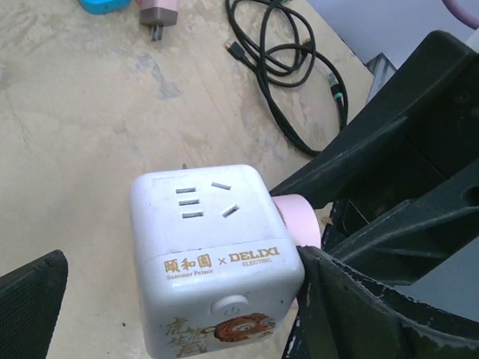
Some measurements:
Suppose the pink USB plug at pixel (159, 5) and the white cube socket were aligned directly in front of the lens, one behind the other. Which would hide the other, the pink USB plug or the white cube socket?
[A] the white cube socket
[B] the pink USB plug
[A] the white cube socket
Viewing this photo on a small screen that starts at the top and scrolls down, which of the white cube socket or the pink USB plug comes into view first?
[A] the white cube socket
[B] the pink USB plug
[B] the pink USB plug
